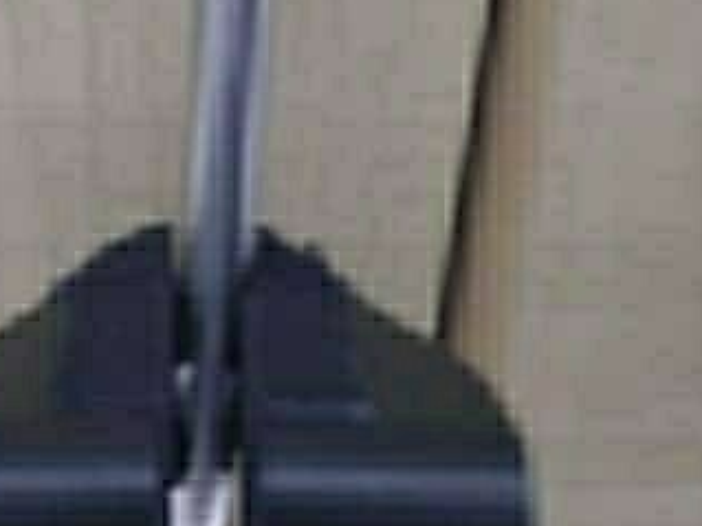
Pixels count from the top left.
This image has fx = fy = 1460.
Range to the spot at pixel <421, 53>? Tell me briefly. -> The camera is 9.4 inches from the spot at pixel <421, 53>.
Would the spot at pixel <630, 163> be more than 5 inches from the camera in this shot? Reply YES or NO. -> YES
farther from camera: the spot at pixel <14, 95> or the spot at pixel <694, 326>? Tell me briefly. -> The spot at pixel <694, 326> lies farther out.
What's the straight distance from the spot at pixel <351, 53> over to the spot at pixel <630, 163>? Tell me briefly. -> Close to 2.2 inches.
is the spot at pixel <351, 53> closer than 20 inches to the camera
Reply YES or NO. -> YES
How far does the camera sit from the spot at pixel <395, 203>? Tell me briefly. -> It's roughly 9.8 inches from the lens.
